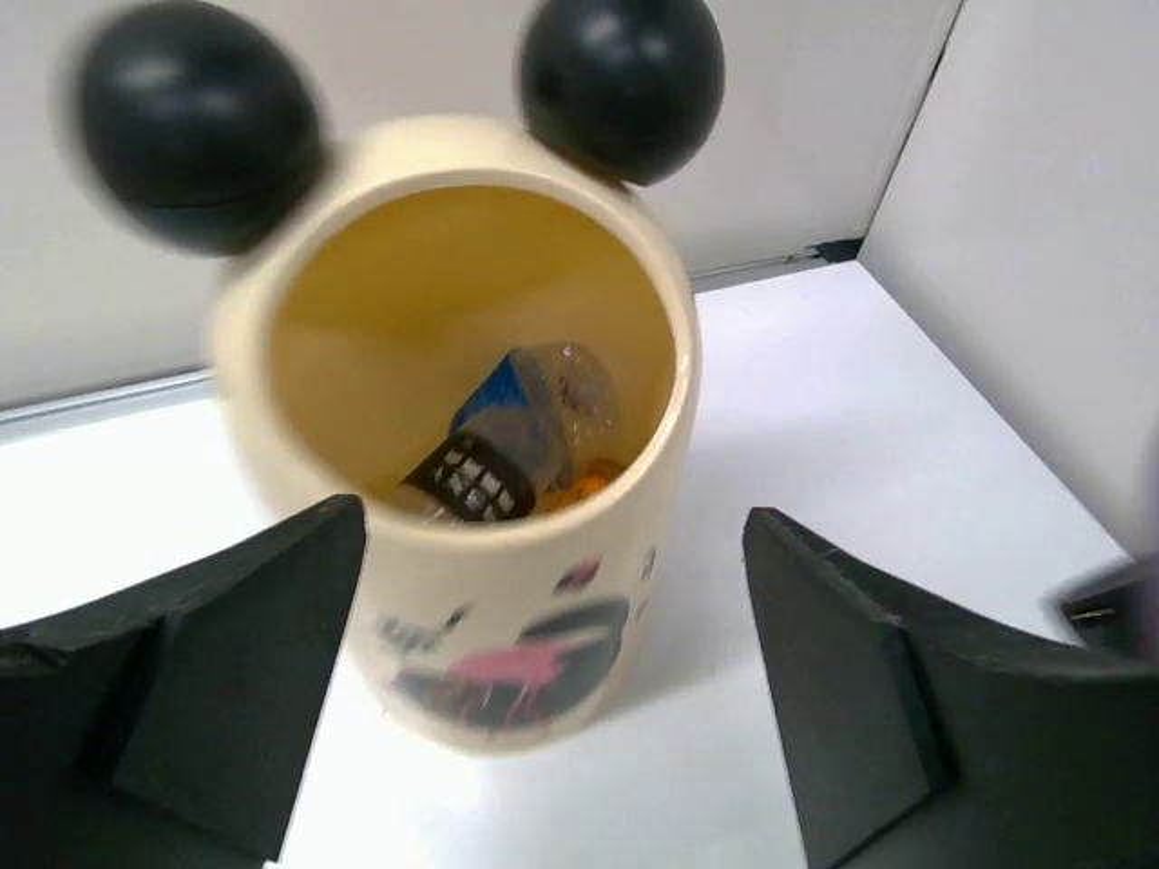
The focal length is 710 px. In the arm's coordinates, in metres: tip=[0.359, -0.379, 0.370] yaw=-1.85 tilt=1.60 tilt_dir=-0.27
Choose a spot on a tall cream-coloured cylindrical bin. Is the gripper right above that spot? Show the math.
Tall cream-coloured cylindrical bin: at (448, 245)
Where the gripper would land: (519, 856)
Offset right in the picture ≈ -0.041 m
Offset up in the picture ≈ 0.139 m
Picture right, in the arm's axes = (cos(yaw), sin(yaw)) = (cos(-1.85), sin(-1.85)) = (-0.276, -0.961)
Picture up, in the arm's axes = (-sin(yaw), cos(yaw)) = (0.961, -0.276)
Move = offset right × picture right + offset up × picture up = -0.041 × (-0.276, -0.961) + 0.139 × (0.961, -0.276) = (0.145, 0.001) m
Goal = tip + move = (0.359, -0.379) + (0.145, 0.001) = (0.504, -0.378) m
Distance to move = √(0.145² + 0.001²) = 0.145 m
Lined up (within 0.02 m)? 0.145 ≥ 0.02, so no
